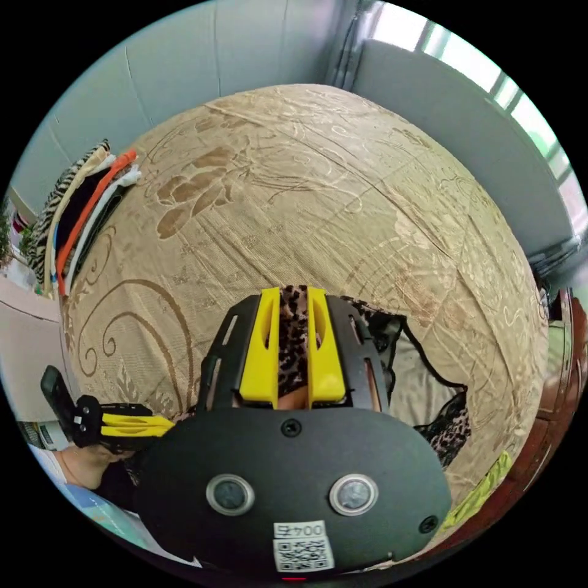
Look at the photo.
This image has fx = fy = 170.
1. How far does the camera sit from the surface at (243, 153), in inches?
The surface at (243, 153) sits about 13.5 inches away.
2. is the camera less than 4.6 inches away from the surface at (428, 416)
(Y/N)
N
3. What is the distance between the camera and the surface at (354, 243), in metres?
Estimated at 0.303 metres.
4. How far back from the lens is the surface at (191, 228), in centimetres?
It's 29.1 centimetres away.
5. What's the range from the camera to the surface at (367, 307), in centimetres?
Somewhere near 27.4 centimetres.
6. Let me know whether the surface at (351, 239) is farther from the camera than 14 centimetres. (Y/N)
Y
